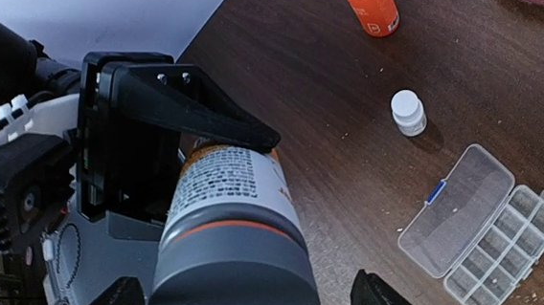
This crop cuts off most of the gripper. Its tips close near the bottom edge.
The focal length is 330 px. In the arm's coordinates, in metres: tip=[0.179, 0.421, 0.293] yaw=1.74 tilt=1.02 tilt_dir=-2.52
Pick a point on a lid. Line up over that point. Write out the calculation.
Lid: pixel (462, 207)
Going straight down, the gripper lands at: (247, 295)
Offset right in the picture ≈ 0.076 m
Offset up in the picture ≈ 0.047 m
Picture right, in the arm's axes = (cos(yaw), sin(yaw)) = (cos(1.74), sin(1.74)) = (-0.168, 0.986)
Picture up, in the arm's axes = (-sin(yaw), cos(yaw)) = (-0.986, -0.168)
Move = offset right × picture right + offset up × picture up = 0.076 × (-0.168, 0.986) + 0.047 × (-0.986, -0.168) = (-0.059, 0.067) m
New position = tip + move = (0.179, 0.421) + (-0.059, 0.067) = (0.120, 0.488) m
Length of the move = √((-0.059)² + 0.067²) = 0.089 m
Lined up to begin with (within 0.02 m)? 0.089 ≥ 0.02, so no
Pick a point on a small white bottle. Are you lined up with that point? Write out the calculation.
Small white bottle: pixel (406, 105)
Going straight down, the gripper lands at: (247, 295)
Offset right in the picture ≈ 0.043 m
Offset up in the picture ≈ 0.149 m
Picture right, in the arm's axes = (cos(yaw), sin(yaw)) = (cos(1.74), sin(1.74)) = (-0.168, 0.986)
Picture up, in the arm's axes = (-sin(yaw), cos(yaw)) = (-0.986, -0.168)
Move = offset right × picture right + offset up × picture up = 0.043 × (-0.168, 0.986) + 0.149 × (-0.986, -0.168) = (-0.154, 0.017) m
New position = tip + move = (0.179, 0.421) + (-0.154, 0.017) = (0.025, 0.438) m
Length of the move = √((-0.154)² + 0.017²) = 0.155 m
Lined up (within 0.02 m)? 0.155 ≥ 0.02, so no
